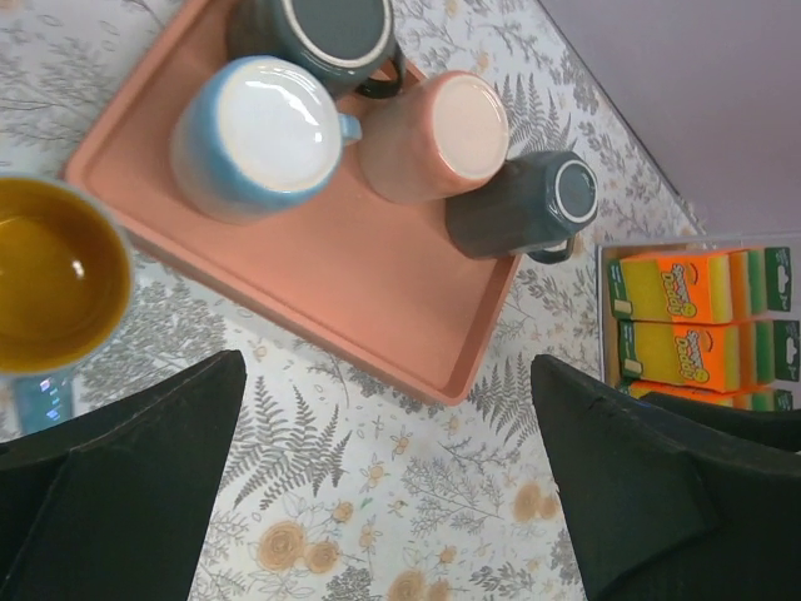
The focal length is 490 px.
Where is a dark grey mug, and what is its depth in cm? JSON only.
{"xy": [532, 209], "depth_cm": 36.5}
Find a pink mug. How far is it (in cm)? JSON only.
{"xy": [434, 143], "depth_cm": 32.7}
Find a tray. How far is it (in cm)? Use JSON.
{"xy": [357, 272], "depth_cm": 40.1}
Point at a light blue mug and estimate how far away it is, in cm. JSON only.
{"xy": [257, 143], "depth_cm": 25.9}
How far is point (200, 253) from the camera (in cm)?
33.4
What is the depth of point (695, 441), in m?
0.081
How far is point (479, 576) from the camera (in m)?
0.516
